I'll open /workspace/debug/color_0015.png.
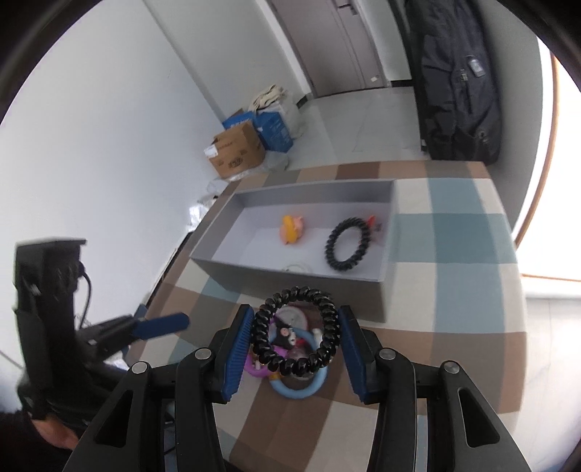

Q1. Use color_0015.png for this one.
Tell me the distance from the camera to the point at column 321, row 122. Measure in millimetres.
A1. around 1545 mm

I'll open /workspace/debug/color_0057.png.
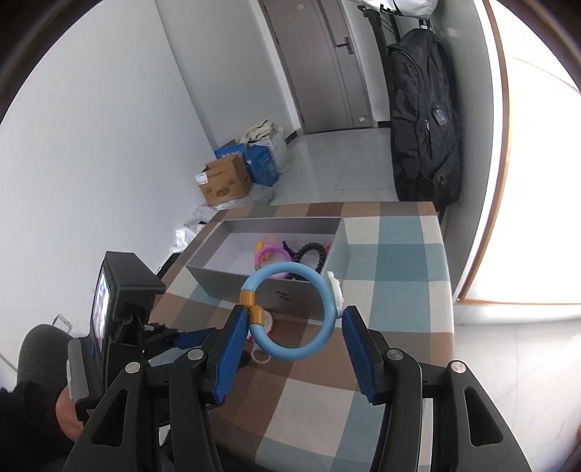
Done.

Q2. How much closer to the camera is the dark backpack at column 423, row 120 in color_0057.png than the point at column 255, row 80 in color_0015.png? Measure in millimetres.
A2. 1075 mm

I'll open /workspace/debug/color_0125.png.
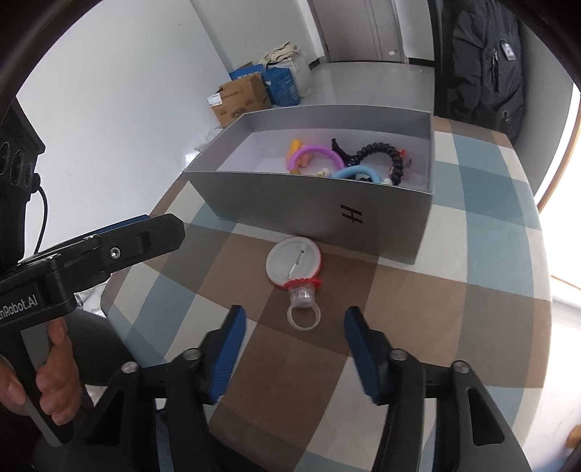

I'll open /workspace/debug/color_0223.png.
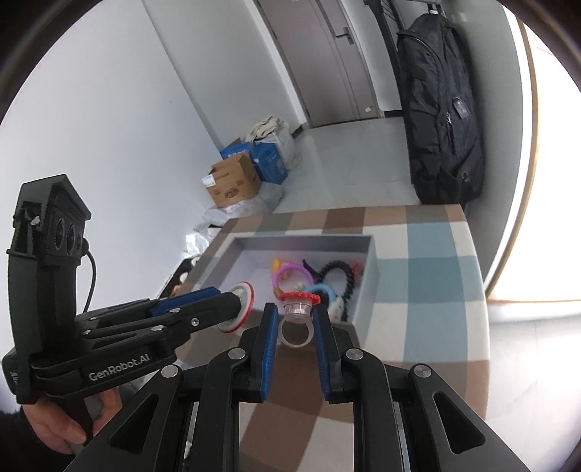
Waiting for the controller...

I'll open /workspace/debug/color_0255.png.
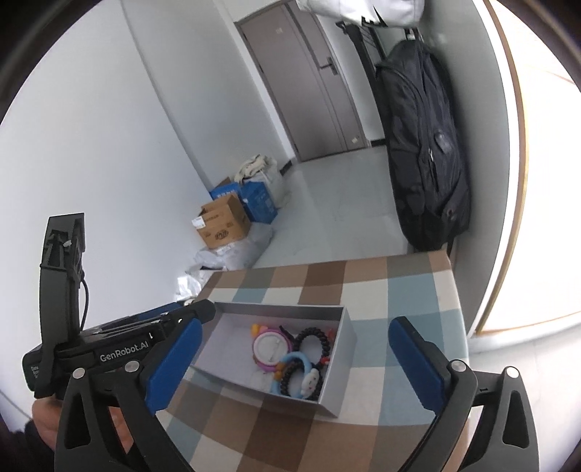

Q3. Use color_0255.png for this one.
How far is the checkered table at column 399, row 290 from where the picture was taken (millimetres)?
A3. around 261 mm

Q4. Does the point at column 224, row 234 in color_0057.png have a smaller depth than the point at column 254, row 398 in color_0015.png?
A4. no

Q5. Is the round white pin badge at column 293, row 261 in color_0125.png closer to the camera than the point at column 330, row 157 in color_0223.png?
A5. yes

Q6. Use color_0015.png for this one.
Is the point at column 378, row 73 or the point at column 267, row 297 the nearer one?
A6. the point at column 267, row 297

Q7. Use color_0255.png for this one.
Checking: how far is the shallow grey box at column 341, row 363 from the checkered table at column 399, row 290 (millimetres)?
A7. around 130 mm

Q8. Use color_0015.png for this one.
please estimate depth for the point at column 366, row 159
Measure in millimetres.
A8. around 1031 mm

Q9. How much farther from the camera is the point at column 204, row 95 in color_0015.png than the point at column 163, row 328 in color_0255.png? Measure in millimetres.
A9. 936 mm

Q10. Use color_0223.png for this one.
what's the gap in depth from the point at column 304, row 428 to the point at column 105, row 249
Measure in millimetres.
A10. around 579 mm

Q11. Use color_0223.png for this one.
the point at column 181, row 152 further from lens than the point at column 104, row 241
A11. yes

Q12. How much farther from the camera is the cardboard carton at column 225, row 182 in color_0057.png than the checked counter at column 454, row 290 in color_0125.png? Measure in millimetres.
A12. 1049 mm

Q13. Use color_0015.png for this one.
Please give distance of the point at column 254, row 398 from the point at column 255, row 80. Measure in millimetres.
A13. around 1984 mm

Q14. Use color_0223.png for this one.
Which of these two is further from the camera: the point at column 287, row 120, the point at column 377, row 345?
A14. the point at column 287, row 120

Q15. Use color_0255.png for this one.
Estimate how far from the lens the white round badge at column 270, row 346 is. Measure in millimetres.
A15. around 245 mm

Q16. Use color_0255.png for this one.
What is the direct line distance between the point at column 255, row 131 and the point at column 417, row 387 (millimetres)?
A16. around 2254 mm

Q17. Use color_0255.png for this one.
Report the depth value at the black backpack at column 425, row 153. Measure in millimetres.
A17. around 309 mm

